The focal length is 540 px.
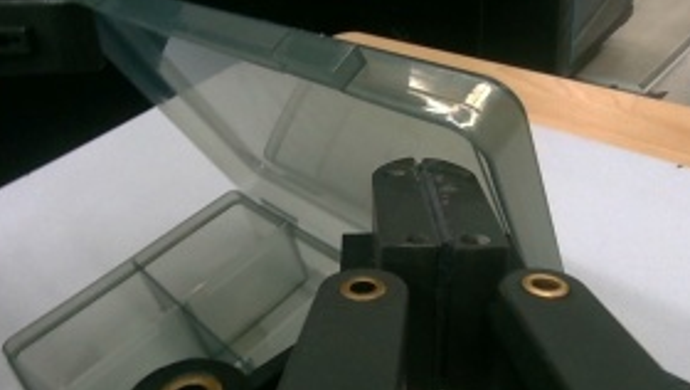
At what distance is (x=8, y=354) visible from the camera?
23.6 cm

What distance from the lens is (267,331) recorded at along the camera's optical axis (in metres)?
0.268

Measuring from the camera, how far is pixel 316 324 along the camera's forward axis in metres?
0.066

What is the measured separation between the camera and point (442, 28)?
4.637ft

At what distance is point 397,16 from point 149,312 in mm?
1283

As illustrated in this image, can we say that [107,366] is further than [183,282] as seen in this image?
No

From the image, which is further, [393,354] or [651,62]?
[651,62]

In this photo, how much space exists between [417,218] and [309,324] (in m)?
0.031

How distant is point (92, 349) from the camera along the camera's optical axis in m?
0.261

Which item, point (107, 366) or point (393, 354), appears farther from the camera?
point (107, 366)

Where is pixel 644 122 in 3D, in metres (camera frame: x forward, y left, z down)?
(0.381, -0.220, -0.054)

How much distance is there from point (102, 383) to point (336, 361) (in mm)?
202

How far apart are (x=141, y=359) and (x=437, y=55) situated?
39.7cm

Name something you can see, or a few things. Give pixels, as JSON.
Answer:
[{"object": "raised lid", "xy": [353, 127]}]

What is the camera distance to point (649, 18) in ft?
6.617

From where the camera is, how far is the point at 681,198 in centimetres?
28.5

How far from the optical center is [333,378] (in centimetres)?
5.7

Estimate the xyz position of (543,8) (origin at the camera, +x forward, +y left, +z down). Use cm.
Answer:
(138.7, -52.1, -48.7)
